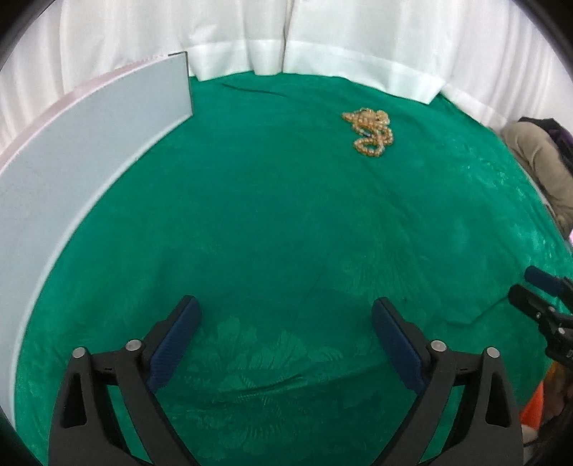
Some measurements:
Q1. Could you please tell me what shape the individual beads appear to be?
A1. Small and round.

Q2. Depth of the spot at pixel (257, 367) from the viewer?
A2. Roughly 0.093 m from the viewpoint.

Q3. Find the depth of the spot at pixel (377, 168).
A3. It's roughly 0.200 m from the lens.

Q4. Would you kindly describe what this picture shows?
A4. Black gripper fingers reach over a surface covered in green cloth, with a small bunch of gold-coloured beads near the far side and a white panel on the left.

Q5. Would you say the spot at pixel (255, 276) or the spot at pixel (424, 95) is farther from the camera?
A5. The spot at pixel (424, 95) lies farther out.

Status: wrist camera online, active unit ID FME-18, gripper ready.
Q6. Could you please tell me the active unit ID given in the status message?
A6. The active unit ID is FME-18.

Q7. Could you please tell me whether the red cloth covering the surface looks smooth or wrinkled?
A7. The cloth is green, and slightly wrinkled.

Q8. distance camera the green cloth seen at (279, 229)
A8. That's 0.146 m.

